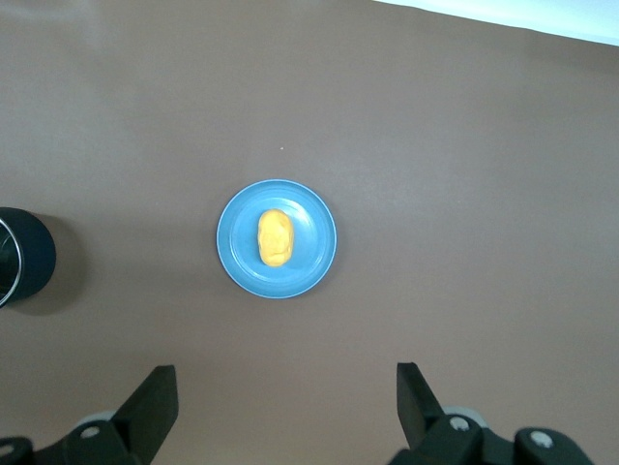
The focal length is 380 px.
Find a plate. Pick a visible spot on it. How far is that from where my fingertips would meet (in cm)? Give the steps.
Where the fingertips would meet: at (287, 370), depth ≈ 16.4 cm
Plate: at (284, 281), depth ≈ 63.6 cm
Ahead = object depth - fingertip depth = 63.6 - 16.4 = 47.2 cm
Right of the fingertips ≈ -3.5 cm
Down from the fingertips ≈ 2.0 cm
Total distance = √(ahead² + right² + down²) = √(47.2² + (-3.5)² + 2.0²) = 47.4 cm
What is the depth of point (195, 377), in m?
0.66
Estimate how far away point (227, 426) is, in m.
0.67
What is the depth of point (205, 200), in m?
0.64
